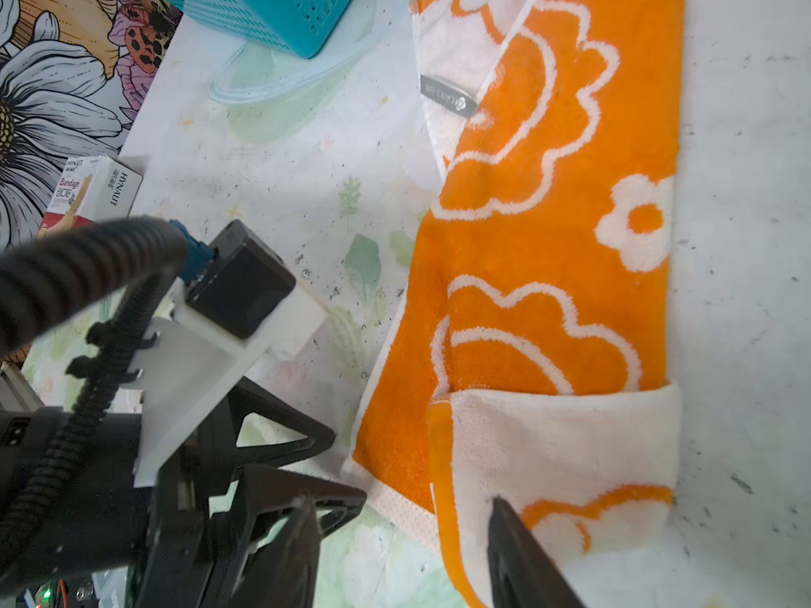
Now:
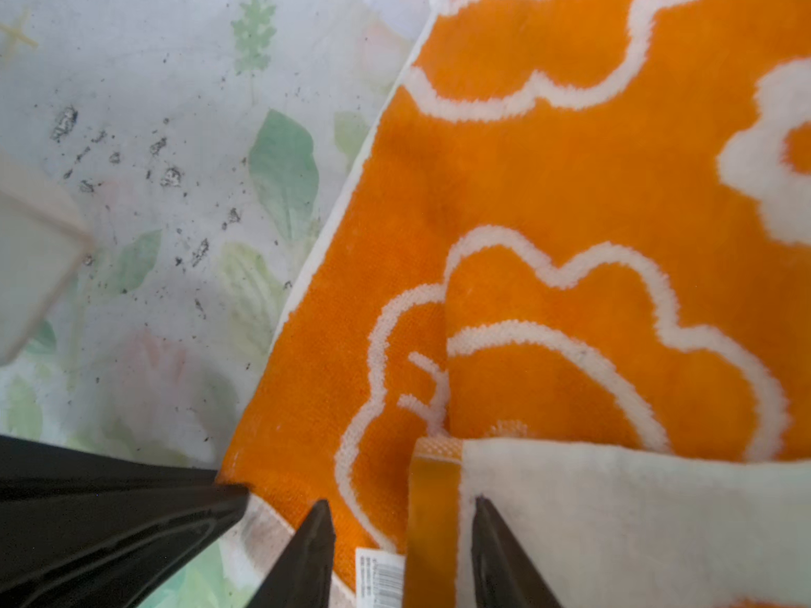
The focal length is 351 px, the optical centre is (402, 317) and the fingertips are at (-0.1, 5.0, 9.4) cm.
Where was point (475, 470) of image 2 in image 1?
[458, 409]
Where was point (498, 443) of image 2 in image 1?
[472, 396]
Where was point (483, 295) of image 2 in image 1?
[463, 313]
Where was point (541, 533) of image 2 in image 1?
[497, 447]
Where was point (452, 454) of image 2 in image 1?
[446, 403]
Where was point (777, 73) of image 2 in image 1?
[621, 183]
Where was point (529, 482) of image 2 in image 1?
[488, 414]
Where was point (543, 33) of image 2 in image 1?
[495, 178]
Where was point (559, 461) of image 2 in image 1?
[506, 403]
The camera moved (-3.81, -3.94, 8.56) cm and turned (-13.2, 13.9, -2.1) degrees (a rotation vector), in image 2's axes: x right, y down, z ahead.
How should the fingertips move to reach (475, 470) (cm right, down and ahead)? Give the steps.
Same point in image 1: (458, 409)
Lens distortion: small
Without the rotation = (458, 409) rotated by (13.2, -13.9, 2.1) degrees = (370, 326)
Parallax in y = 326 - 470 = -144 px
Pixels from centre = 326 - 317 = 9 px
Depth = (focal length * move down - pixels from centre * move ahead) / parallax = (351 * (-3.94) - 9 * 8.56) / (-144) = (-1382.94 - 77.04) / (-144) = -1459.98 / (-144) = 10.1 cm
Right of the camera ≈ 2.1 cm
Down from the camera ≈ 4.1 cm
Offset = (right, down, depth) - fingertips = (2.1, 4.1, 10.1) - (-0.1, 5.0, 9.4) = (2.2, -0.9, 0.7) cm
Between the fingers? maybe
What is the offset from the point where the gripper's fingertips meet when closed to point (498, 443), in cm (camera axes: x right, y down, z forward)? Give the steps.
Same point in image 1: (472, 396)
Lens distortion: small
Without the rotation = (472, 396) rotated by (13.2, -13.9, 2.1) degrees = (384, 314)
Parallax in y = 314 - 443 = -129 px
Pixels from centre = 314 - 317 = -3 px
Depth = (focal length * move down - pixels from centre * move ahead) / parallax = (351 * (-3.94) - (-3) * 8.56) / (-129) = (-1382.94 - (-25.68)) / (-129) = -1357.26 / (-129) = 10.5 cm
Right of the camera ≈ 2.9 cm
Down from the camera ≈ 3.5 cm
Offset = (right, down, depth) - fingertips = (2.9, 3.5, 10.5) - (-0.1, 5.0, 9.4) = (3.0, -1.5, 1.1) cm
Between the fingers? no
